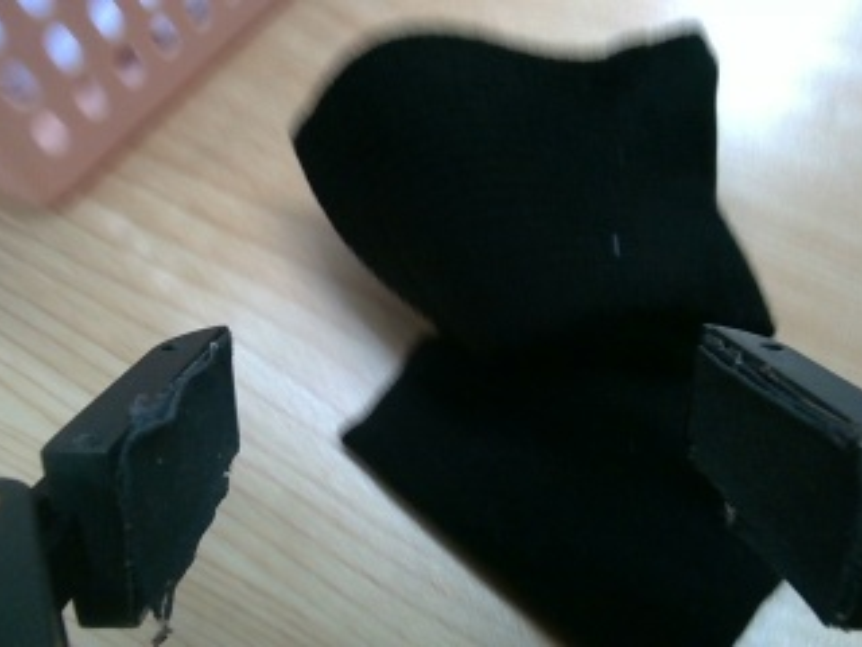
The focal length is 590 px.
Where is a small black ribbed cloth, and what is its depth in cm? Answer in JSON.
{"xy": [513, 168], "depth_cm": 13.1}
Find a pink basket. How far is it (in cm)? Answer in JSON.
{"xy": [14, 84], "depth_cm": 13.9}
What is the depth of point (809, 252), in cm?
16.7
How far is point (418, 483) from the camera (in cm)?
13.7
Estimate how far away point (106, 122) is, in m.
0.17
